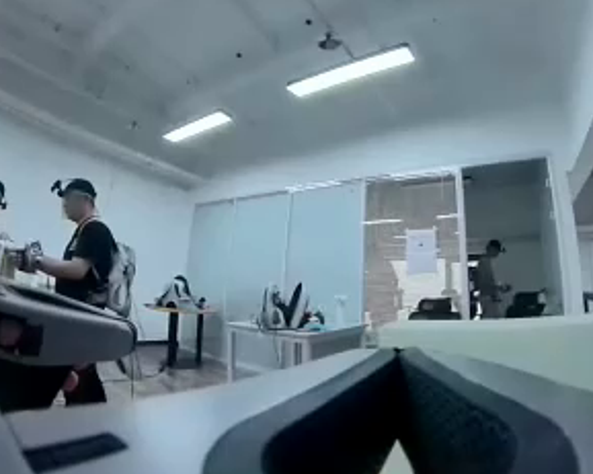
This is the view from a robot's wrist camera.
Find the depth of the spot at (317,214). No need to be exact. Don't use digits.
Three hundred seventy-seven centimetres
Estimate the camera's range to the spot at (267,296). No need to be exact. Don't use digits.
Two hundred seventy centimetres
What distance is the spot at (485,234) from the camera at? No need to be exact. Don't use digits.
Four hundred fifty-four centimetres
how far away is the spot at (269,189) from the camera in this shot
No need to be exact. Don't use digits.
Four hundred thirty-five centimetres
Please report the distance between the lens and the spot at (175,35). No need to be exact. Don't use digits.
Three hundred twenty-nine centimetres
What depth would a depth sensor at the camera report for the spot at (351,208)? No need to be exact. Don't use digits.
Three hundred forty-seven centimetres
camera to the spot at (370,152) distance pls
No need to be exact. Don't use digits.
Three hundred forty-two centimetres
